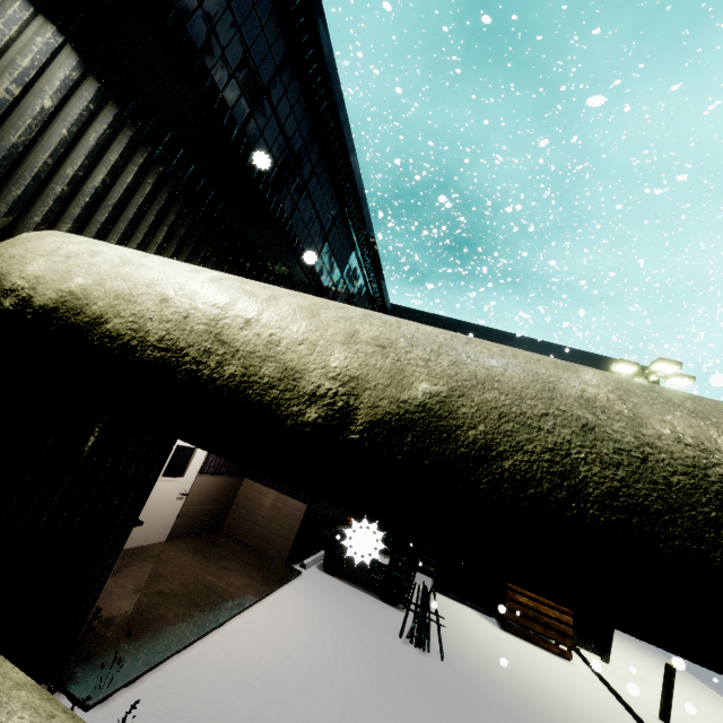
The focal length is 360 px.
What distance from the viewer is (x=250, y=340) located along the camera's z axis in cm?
168

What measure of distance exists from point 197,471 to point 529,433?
834cm

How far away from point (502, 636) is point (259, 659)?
27.2ft

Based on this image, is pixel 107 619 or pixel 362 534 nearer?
pixel 362 534

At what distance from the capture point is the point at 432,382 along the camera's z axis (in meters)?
1.47

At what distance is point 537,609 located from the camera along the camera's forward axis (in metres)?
11.1

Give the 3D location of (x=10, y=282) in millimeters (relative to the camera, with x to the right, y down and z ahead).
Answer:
(-2045, -458, 2107)

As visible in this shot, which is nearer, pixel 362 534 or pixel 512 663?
pixel 362 534

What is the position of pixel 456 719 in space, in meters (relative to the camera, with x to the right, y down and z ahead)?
(1.48, 5.55, 5.61)

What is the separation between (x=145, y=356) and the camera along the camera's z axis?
5.88 ft

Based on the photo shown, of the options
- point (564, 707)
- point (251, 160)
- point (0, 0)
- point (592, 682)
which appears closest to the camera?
point (0, 0)

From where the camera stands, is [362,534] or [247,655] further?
[247,655]

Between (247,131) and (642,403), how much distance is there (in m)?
4.59

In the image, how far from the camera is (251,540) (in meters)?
9.55

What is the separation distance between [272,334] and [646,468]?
5.03ft

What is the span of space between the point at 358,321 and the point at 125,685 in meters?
4.93

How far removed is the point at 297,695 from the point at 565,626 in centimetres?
988

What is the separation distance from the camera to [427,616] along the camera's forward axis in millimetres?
9602

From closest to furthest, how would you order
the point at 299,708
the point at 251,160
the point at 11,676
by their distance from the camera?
the point at 11,676 → the point at 251,160 → the point at 299,708

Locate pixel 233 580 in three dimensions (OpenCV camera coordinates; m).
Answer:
(-2.55, 4.36, 7.20)

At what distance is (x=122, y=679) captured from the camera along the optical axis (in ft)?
12.8

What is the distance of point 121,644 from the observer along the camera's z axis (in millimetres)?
4383

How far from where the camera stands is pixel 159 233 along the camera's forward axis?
10.8 ft
